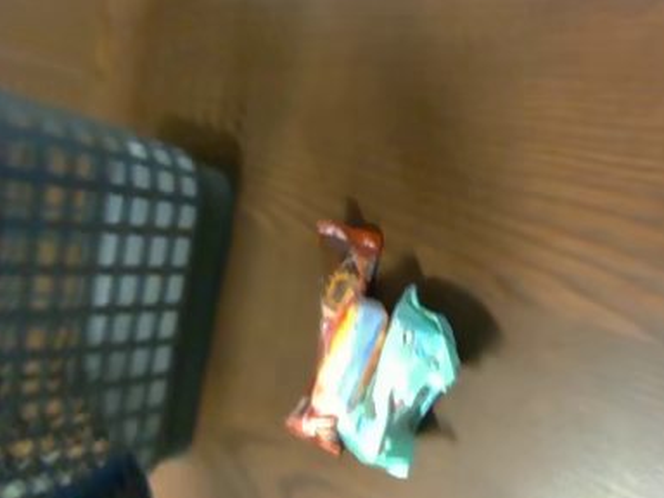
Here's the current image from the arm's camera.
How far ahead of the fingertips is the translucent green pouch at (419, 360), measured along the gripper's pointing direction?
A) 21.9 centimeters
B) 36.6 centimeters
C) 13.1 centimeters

A

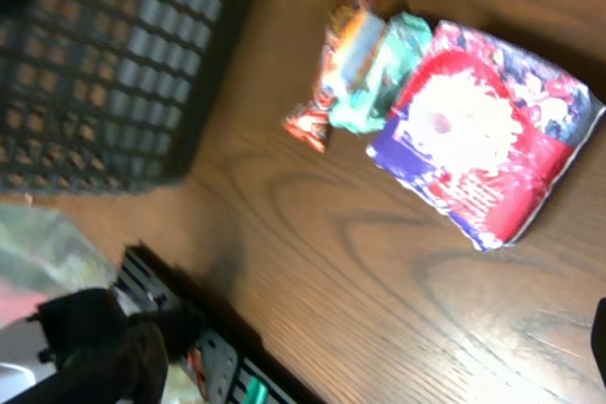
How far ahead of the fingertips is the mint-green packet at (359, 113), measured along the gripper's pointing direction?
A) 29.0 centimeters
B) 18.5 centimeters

A

